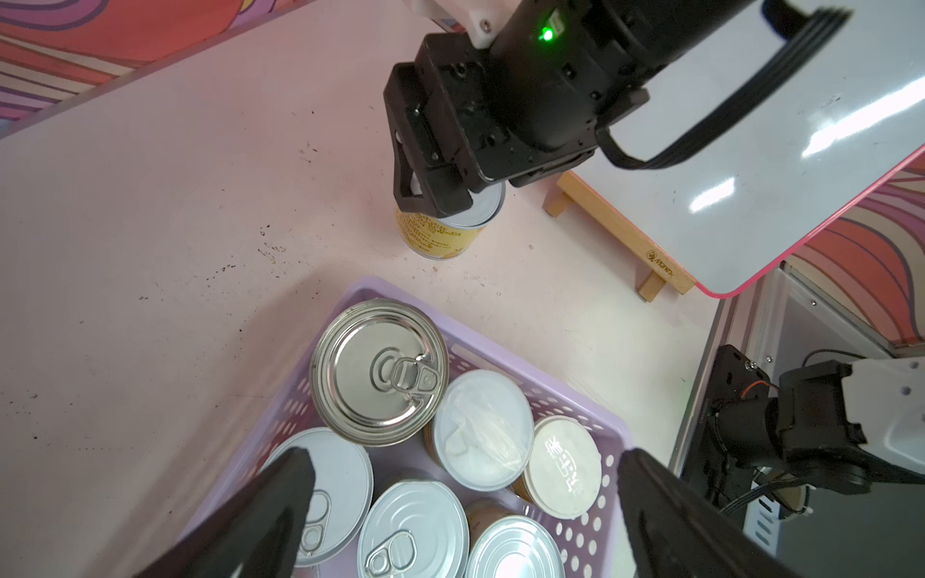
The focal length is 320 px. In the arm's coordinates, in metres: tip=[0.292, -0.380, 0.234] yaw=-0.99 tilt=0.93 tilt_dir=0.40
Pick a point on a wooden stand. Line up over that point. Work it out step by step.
Wooden stand: pixel (573, 191)
Where the gripper would land: (406, 451)
Gap right in the image ≈ 0.171 m
Gap up in the image ≈ 0.259 m
Image right, in the arm's axes = (cos(yaw), sin(yaw)) = (cos(-0.99), sin(-0.99)) = (0.549, -0.836)
Image up, in the arm's axes = (-sin(yaw), cos(yaw)) = (0.836, 0.549)
Move = gap right × image right + gap up × image up = 0.171 × (0.549, -0.836) + 0.259 × (0.836, 0.549) = (0.310, -0.001) m
New position = tip + move = (0.292, -0.380) + (0.310, -0.001) = (0.602, -0.381) m
Distance to move = √(0.310² + (-0.001)²) = 0.310 m
Lined up before the move (within 0.02 m)? 0.310 ≥ 0.02, so no
